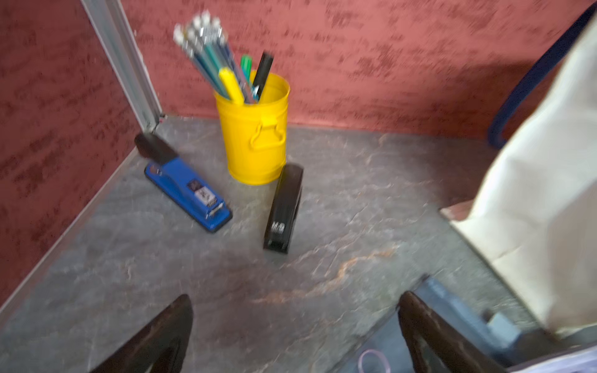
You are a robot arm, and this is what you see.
Operator: Checking: how far is pixel (282, 19) from my camera right now, in cm? Format: JSON
Robot: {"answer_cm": 32.9}
Operator: Camera-to-dark blue pouch near (458, 310) range, in cm? Format: JSON
Robot: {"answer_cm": 21.5}
Operator: Work out how far the blue stapler near (189, 194) is from the camera's viewpoint. Answer in cm. Format: JSON
Robot: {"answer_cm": 23.6}
Operator: please estimate depth for the black stapler near (284, 207)
Answer in cm. Format: JSON
Robot: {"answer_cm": 23.7}
